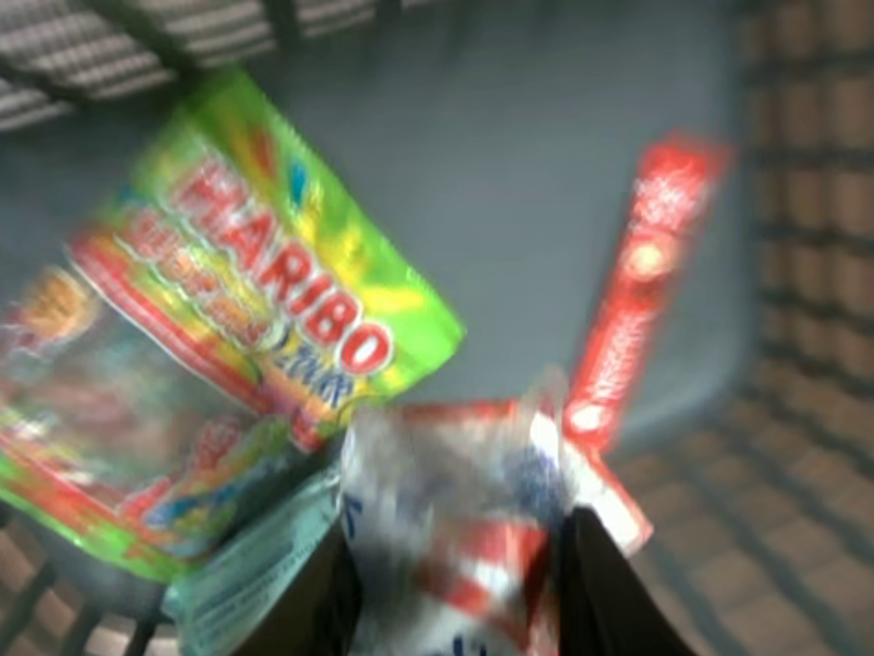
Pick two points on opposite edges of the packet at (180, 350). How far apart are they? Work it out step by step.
Physical size ≈ 17.3 cm
Edges: (9, 502), (351, 200)
Size in the image = sqrt((351 - 9)^2 + (502 - 200)^2) = 456 px
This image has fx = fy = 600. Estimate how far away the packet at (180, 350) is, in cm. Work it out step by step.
Distance from the camera = focal length * physical size / size in the image = 600 * 17.3 / 456 = 22.8 cm
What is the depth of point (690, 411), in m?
0.300
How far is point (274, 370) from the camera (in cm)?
23.2
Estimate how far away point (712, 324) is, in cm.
28.7
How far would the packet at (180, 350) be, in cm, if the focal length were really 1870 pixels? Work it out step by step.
Distance from the camera = focal length * physical size / size in the image = 1870 * 17.3 / 456 = 70.9 cm
